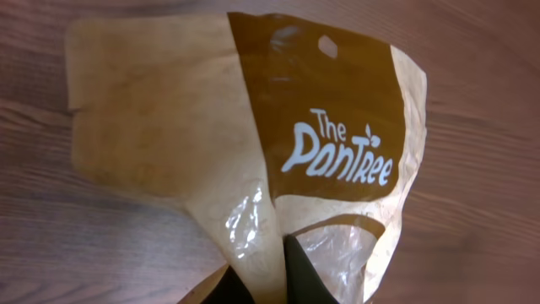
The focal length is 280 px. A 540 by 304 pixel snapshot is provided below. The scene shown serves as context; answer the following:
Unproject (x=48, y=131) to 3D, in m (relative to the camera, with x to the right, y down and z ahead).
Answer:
(-0.184, -0.017, 0.223)

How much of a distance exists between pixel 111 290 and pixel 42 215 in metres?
0.102

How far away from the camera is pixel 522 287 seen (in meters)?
0.526

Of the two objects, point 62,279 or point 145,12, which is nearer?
point 145,12

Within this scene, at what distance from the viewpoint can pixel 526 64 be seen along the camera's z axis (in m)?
0.370

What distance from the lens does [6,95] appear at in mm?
208

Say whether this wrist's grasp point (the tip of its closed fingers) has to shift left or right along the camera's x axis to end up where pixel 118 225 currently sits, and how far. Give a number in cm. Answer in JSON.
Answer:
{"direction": "left", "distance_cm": 14.6}

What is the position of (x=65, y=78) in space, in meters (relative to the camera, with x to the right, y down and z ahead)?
(-0.165, -0.059, 0.216)

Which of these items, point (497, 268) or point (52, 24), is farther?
point (497, 268)

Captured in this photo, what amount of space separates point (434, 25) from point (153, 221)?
0.372 metres

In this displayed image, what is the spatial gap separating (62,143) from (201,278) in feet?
0.634

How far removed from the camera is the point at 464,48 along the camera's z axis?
330 mm

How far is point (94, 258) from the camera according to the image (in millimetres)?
262

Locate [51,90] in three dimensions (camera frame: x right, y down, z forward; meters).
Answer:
(-0.176, -0.049, 0.216)

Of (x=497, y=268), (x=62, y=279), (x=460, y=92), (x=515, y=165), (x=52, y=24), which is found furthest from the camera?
(x=497, y=268)

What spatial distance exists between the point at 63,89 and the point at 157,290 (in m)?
0.216

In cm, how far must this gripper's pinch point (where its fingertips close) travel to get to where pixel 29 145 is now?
23.8

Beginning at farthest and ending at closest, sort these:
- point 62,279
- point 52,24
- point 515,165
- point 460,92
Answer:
point 515,165 > point 460,92 > point 62,279 > point 52,24

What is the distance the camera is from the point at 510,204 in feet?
1.456

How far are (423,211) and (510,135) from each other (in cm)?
17.5

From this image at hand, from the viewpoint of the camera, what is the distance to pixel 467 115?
362 mm

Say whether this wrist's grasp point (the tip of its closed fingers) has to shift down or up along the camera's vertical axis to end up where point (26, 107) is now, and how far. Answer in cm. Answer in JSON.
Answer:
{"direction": "up", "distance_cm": 6.9}

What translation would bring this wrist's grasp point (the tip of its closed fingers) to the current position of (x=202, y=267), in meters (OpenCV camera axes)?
(-0.075, 0.093, 0.206)

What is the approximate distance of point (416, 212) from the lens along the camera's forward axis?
381mm

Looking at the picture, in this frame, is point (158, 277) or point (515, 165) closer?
point (158, 277)

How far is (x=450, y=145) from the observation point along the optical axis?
36.7 centimetres

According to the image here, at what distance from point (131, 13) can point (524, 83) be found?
492 millimetres
